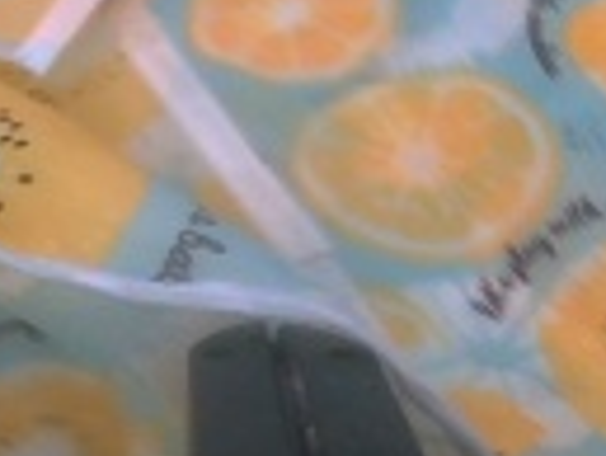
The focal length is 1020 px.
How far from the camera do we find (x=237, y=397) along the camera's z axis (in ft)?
0.31

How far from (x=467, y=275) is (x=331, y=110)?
2.09 inches

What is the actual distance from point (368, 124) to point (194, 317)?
11.3 centimetres

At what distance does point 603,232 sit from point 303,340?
0.374 ft

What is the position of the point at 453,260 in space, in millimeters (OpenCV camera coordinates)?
(29, 7, 205)

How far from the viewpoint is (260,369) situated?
103 millimetres

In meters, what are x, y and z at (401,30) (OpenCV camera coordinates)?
(0.022, -0.046, 0.252)

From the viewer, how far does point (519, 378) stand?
18.7 cm

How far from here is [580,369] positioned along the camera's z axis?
0.19 m

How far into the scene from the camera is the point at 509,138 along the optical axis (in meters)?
0.23

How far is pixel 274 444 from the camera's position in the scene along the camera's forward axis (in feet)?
0.28

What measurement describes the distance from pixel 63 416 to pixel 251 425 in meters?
0.06

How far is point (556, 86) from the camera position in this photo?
239 mm

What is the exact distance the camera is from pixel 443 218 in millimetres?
213

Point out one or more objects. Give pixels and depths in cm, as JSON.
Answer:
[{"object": "fruit-print fabric bag", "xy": [598, 213], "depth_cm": 21.3}]
